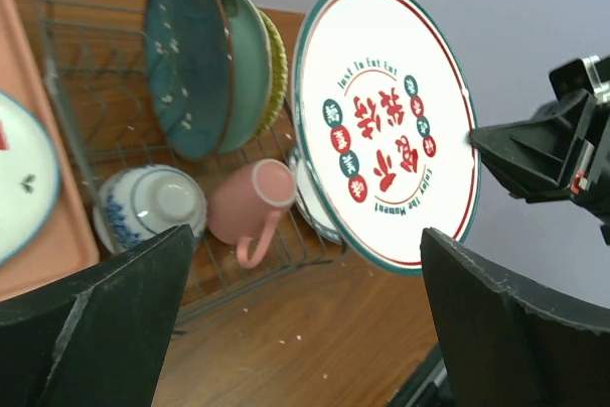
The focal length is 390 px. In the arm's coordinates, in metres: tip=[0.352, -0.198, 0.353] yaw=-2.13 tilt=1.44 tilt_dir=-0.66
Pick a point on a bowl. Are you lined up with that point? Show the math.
Bowl: pixel (149, 199)
Where the gripper would land if lowered vertically: (98, 343)
Offset right in the picture ≈ -0.004 m
Offset up in the picture ≈ 0.121 m
Picture right, in the arm's axes = (cos(yaw), sin(yaw)) = (cos(-2.13), sin(-2.13)) = (-0.531, -0.848)
Picture up, in the arm's axes = (-sin(yaw), cos(yaw)) = (0.848, -0.531)
Move = offset right · picture right + offset up · picture up = -0.004 · (-0.531, -0.848) + 0.121 · (0.848, -0.531) = (0.105, -0.061) m
Goal = tip + move = (0.352, -0.198) + (0.105, -0.061) = (0.457, -0.259) m
Length of the move = √(0.105² + (-0.061)²) = 0.121 m
Lined up (within 0.02 m)? 0.121 ≥ 0.02, so no
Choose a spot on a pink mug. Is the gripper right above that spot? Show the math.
Pink mug: pixel (247, 208)
Where the gripper would land if lowered vertically: (98, 343)
Offset right in the picture ≈ 0.091 m
Offset up in the picture ≈ 0.132 m
Picture right, in the arm's axes = (cos(yaw), sin(yaw)) = (cos(-2.13), sin(-2.13)) = (-0.531, -0.848)
Picture up, in the arm's axes = (-sin(yaw), cos(yaw)) = (0.848, -0.531)
Move = offset right · picture right + offset up · picture up = 0.091 · (-0.531, -0.848) + 0.132 · (0.848, -0.531) = (0.064, -0.147) m
Goal = tip + move = (0.352, -0.198) + (0.064, -0.147) = (0.416, -0.345) m
Length of the move = √(0.064² + (-0.147)²) = 0.160 m
Lined up (within 0.02 m)? 0.160 ≥ 0.02, so no
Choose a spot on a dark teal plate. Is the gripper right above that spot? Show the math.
Dark teal plate: pixel (186, 44)
Where the gripper would land if lowered vertically: (98, 343)
Offset right in the picture ≈ -0.017 m, ignoring height (the point only appears right of the landing spot because of the viewpoint)
Offset up in the picture ≈ 0.296 m
Picture right, in the arm's axes = (cos(yaw), sin(yaw)) = (cos(-2.13), sin(-2.13)) = (-0.531, -0.848)
Picture up, in the arm's axes = (-sin(yaw), cos(yaw)) = (0.848, -0.531)
Move = offset right · picture right + offset up · picture up = -0.017 · (-0.531, -0.848) + 0.296 · (0.848, -0.531) = (0.260, -0.143) m
Goal = tip + move = (0.352, -0.198) + (0.260, -0.143) = (0.612, -0.341) m
Length of the move = √(0.260² + (-0.143)²) = 0.297 m
Lined up (within 0.02 m)? 0.297 ≥ 0.02, so no
